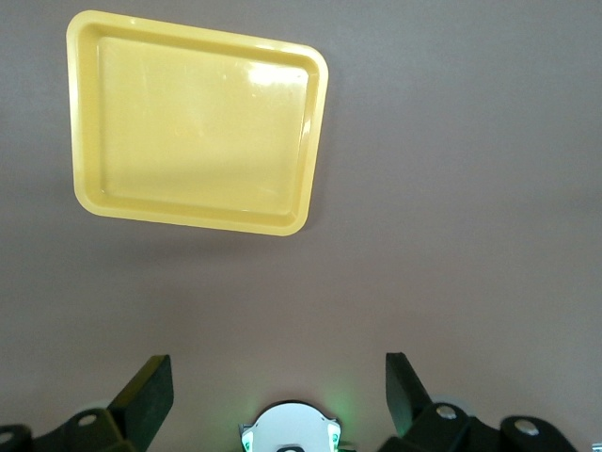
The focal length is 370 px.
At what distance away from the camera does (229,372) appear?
2.134 feet

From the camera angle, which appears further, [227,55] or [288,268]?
[288,268]

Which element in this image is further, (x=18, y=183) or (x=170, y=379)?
(x=18, y=183)

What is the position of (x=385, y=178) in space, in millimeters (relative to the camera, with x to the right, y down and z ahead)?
(125, -75, 558)

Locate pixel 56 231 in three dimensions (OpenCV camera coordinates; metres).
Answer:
(-0.377, 0.006, 0.552)

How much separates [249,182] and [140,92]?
19.4cm

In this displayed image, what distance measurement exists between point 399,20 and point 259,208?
33.0cm

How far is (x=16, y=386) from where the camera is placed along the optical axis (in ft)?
2.073

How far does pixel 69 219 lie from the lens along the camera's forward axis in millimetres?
548

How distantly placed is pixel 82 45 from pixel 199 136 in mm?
178

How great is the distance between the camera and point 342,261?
59.7 centimetres

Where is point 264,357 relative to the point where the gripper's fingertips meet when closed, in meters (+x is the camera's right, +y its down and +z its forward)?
(-0.058, 0.171, 0.481)

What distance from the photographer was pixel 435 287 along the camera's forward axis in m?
0.621

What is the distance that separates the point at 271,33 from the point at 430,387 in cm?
66.4

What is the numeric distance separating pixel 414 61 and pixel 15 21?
529 millimetres

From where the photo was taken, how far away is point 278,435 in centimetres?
62.8

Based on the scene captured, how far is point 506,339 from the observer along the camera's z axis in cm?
66.3

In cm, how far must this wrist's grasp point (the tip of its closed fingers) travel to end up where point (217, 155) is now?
42.3

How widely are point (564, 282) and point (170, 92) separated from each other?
0.715 meters

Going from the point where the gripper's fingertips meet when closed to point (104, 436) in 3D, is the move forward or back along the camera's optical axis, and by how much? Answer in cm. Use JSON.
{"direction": "back", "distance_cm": 6.9}

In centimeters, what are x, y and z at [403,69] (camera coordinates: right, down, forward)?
(14.2, -22.3, 51.1)

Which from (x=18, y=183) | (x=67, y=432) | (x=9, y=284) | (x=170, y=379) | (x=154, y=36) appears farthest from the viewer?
(x=9, y=284)

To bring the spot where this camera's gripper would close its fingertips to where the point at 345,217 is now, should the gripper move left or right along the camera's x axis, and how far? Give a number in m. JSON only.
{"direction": "right", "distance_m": 0.077}

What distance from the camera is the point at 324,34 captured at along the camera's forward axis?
0.492 meters

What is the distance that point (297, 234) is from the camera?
1.895ft

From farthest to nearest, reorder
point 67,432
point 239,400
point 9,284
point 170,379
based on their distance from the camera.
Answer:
point 239,400 → point 9,284 → point 170,379 → point 67,432

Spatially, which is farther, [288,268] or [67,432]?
[288,268]
